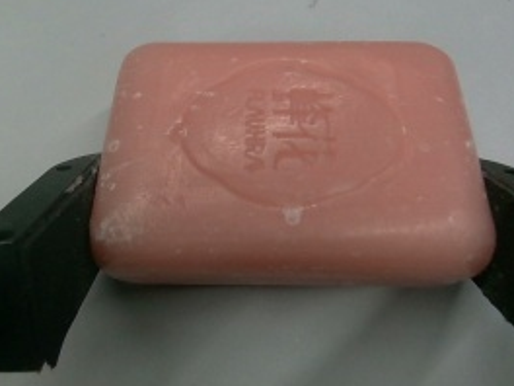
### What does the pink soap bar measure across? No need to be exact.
0.05m

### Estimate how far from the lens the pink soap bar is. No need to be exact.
0.07m

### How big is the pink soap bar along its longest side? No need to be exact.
0.07m

